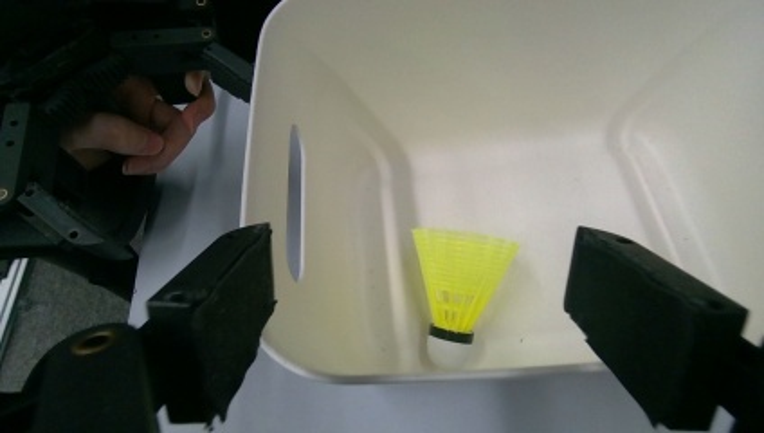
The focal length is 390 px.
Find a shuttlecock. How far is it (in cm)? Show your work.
Position in the image: (462, 280)
Edge pixels: (465, 233), (465, 361)
Size in the image = 361 − 233 = 128 px
Real size ≈ 7.8 cm
Distance from the camera = focal length × real size ÷ size in the image = 390 × 7.8 ÷ 128 = 23.8 cm
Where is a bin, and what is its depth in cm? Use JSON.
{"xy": [503, 55], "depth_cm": 24.3}
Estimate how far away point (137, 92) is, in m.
0.239
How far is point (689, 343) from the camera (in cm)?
6.5
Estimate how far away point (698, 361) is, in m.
0.066
